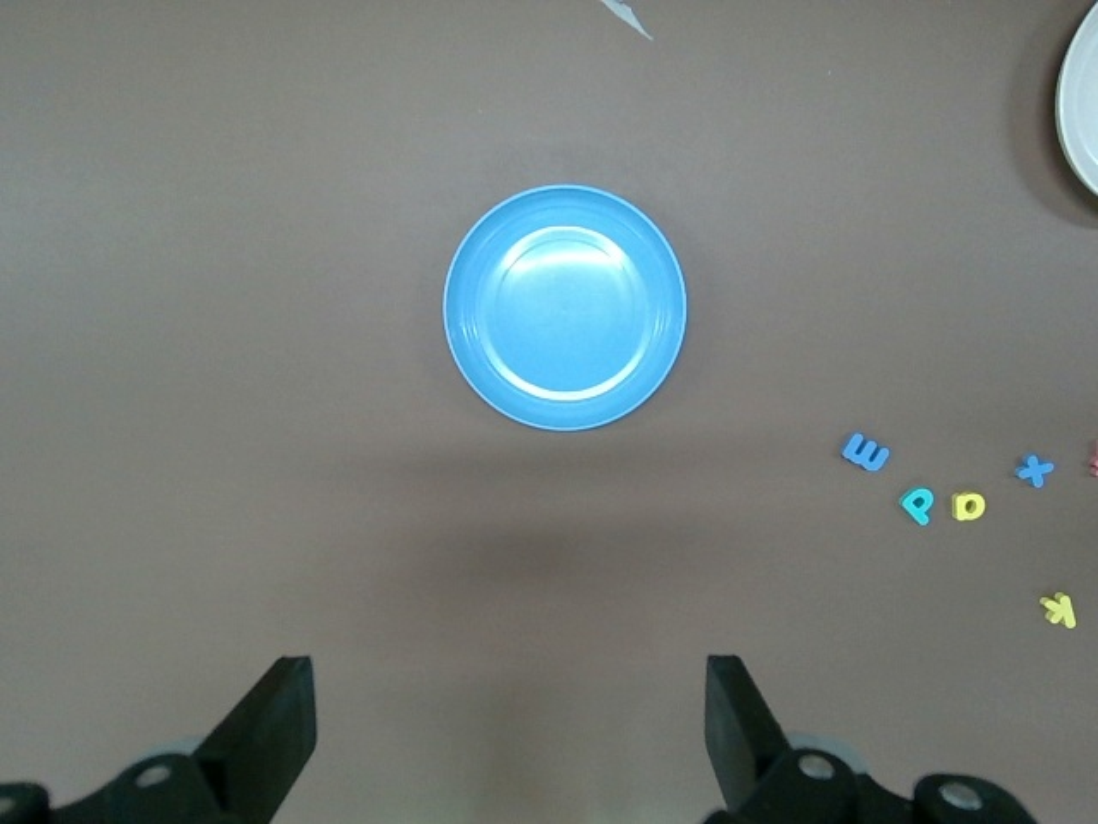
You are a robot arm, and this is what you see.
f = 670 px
**Ignore everything else; how wide is the blue plate? Roughly is fine.**
Close to 195 millimetres.

